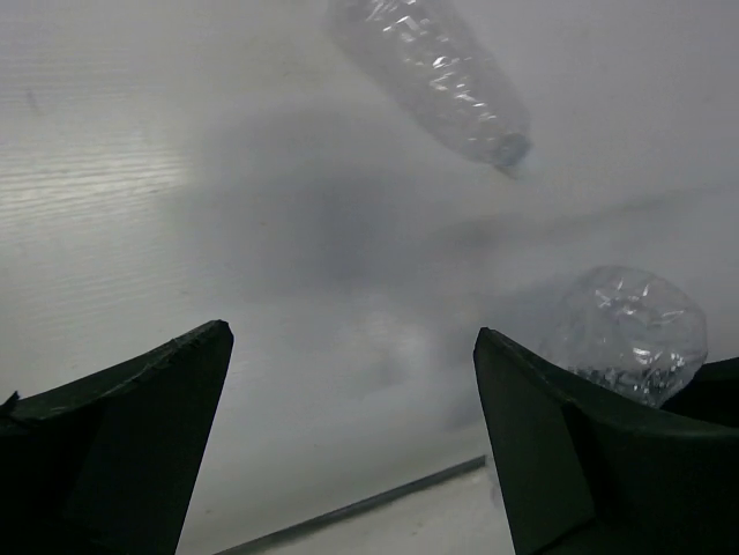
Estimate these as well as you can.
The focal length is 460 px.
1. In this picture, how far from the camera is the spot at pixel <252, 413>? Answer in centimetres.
37.3
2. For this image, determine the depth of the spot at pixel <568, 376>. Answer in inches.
3.9
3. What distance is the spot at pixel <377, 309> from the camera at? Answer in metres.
0.390
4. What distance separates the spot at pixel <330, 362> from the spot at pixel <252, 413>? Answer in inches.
3.0
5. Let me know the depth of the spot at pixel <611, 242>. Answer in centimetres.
46.7
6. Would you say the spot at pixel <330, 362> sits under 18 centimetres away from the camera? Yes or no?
No.
